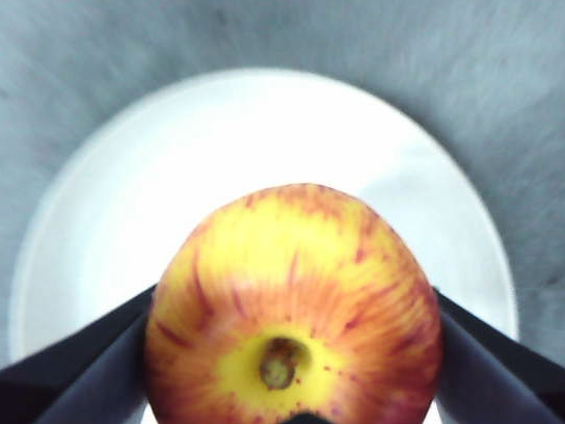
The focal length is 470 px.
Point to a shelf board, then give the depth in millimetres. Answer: not in the image
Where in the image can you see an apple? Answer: (294,322)
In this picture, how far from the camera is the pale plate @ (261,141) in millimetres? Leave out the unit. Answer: 211
